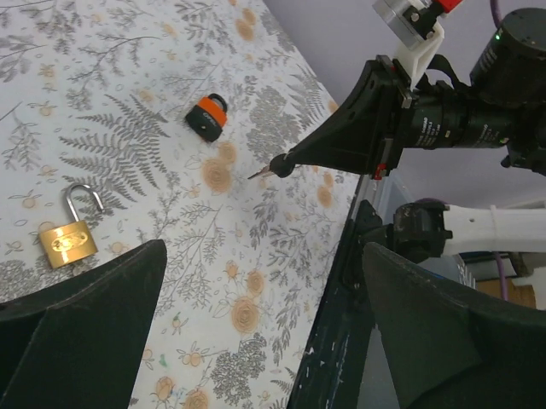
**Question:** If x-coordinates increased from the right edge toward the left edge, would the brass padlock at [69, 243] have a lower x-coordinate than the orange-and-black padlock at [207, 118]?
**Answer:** no

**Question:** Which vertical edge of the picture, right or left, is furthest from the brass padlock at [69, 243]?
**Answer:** right

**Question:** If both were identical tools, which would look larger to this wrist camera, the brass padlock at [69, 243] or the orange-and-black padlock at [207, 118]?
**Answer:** the brass padlock

